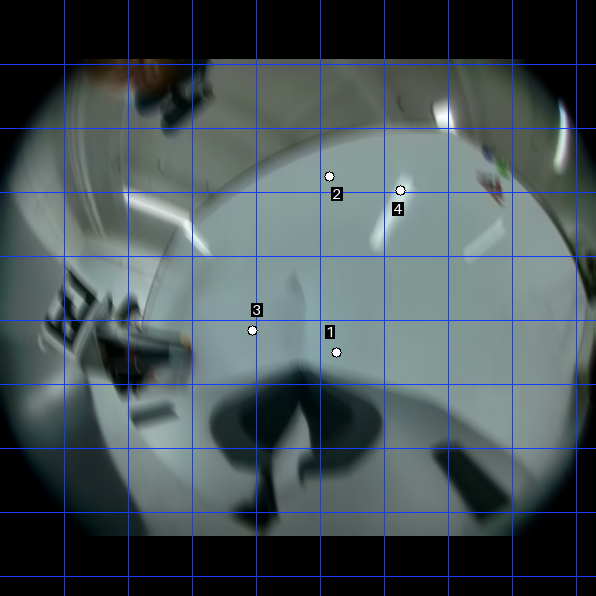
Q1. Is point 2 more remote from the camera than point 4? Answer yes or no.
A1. Yes.

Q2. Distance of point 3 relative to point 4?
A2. Around 0.238m.

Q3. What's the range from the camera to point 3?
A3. Around 0.143m.

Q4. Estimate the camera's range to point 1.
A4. Around 0.102m.

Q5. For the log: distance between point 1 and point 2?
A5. Around 0.252m.

